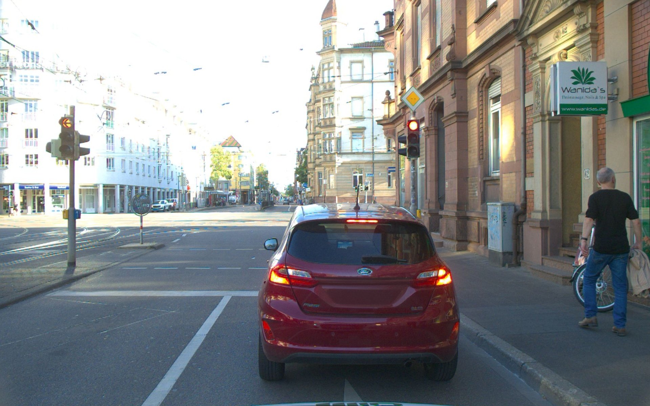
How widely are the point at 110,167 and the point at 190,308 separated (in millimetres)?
64595

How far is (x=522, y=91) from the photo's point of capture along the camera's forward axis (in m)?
11.1

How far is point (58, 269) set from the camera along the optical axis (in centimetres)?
1140

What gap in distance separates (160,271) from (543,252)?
25.1ft

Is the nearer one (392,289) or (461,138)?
(392,289)

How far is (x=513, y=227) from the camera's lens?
11.3 meters

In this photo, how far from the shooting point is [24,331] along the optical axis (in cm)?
634

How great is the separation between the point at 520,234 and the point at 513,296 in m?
3.45

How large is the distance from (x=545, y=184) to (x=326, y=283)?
729 centimetres

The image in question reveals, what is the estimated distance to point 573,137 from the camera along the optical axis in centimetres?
1018

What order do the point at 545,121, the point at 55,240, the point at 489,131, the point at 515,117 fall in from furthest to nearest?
the point at 55,240 > the point at 489,131 > the point at 515,117 > the point at 545,121

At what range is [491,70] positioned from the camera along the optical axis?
42.3 feet

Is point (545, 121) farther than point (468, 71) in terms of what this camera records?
No

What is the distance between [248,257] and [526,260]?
6.92m

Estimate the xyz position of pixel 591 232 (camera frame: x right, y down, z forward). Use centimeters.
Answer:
(278, 33, 582)

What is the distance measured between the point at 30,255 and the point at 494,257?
1179cm

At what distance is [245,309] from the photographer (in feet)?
25.1

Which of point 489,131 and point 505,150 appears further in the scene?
point 489,131

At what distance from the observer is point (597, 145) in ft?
27.8

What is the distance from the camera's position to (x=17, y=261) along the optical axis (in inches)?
513

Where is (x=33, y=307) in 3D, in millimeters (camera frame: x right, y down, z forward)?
(-4166, 1434, 7668)

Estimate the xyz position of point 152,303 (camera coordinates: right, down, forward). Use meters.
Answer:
(-2.60, 1.45, 8.00)

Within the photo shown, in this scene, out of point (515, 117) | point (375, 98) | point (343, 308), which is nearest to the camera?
point (343, 308)
